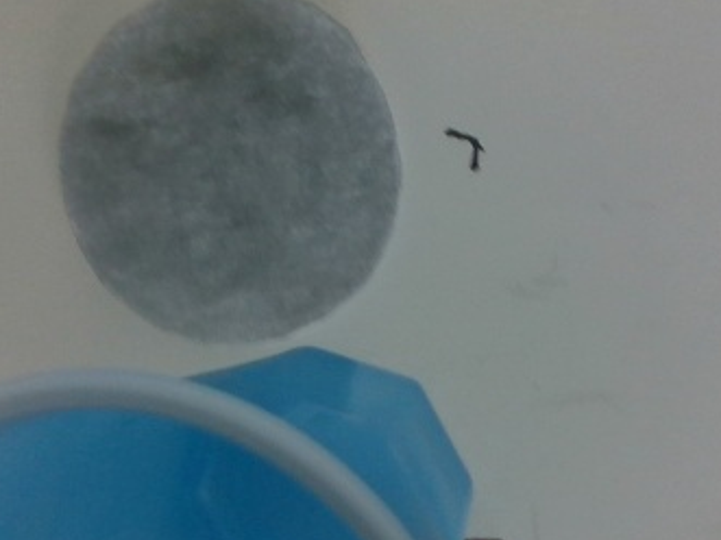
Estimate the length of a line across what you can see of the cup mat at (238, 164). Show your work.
Real size: about 8.6 cm
Edge pixels: (59, 164), (399, 164)
Size in the image = 399 - 59 = 340 px
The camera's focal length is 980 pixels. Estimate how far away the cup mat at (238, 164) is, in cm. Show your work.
Distance from the camera = focal length * real size / size in the image = 980 * 8.6 / 340 = 24.8 cm
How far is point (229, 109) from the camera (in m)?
0.244
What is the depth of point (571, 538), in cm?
25.5
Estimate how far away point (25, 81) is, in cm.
25.2
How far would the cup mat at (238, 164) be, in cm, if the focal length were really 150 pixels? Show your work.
Distance from the camera = focal length * real size / size in the image = 150 * 8.6 / 340 = 3.8 cm
